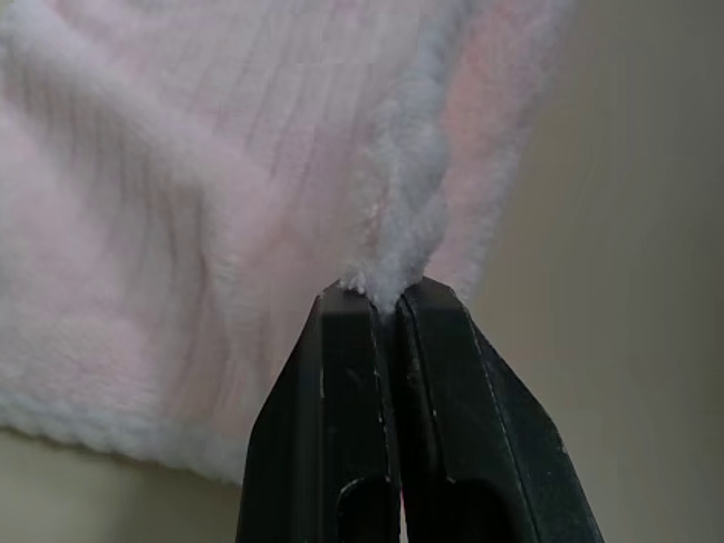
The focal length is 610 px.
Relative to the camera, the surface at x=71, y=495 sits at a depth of 12.4 cm.
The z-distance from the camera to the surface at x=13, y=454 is 12.7 cm.
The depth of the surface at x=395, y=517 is 6.2 cm.
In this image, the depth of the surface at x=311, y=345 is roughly 7.2 cm.
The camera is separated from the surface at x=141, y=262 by 14.5 cm.
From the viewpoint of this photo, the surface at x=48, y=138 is 17.1 cm away.
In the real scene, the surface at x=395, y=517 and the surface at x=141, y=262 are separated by 10.4 cm, point to point.
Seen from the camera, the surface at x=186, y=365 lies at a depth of 13.2 cm.
